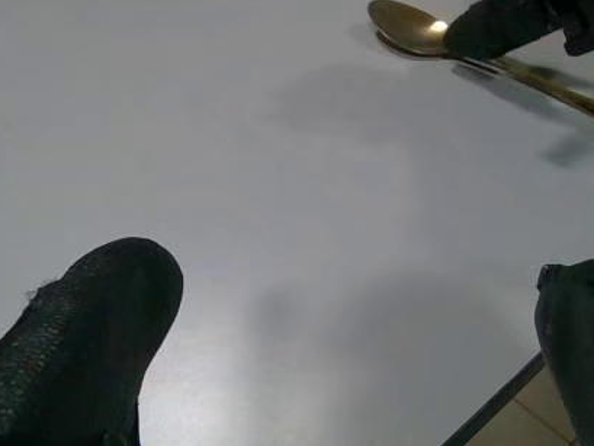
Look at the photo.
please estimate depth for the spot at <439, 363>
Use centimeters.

22.3

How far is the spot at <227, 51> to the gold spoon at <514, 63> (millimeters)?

172

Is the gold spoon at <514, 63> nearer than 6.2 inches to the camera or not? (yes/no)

No.

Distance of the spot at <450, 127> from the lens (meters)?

0.310

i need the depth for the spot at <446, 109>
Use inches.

12.6

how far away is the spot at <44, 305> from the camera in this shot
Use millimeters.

74

